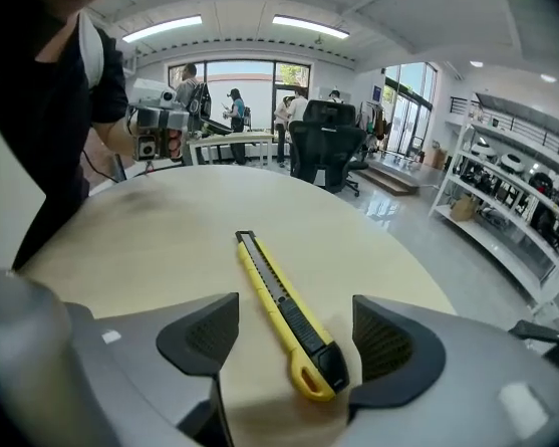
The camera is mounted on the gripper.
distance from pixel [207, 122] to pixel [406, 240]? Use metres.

Approximately 2.66m.

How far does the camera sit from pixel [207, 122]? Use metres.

Approximately 1.57m.

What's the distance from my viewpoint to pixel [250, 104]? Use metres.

Approximately 3.27m.

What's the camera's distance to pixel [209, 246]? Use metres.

Approximately 0.16m.

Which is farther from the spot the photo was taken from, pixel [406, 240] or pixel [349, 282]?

Pixel [406, 240].

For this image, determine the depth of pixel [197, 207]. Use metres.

Approximately 0.24m.

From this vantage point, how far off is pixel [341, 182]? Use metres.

Approximately 1.24m.

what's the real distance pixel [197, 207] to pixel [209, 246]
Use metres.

Approximately 0.11m.

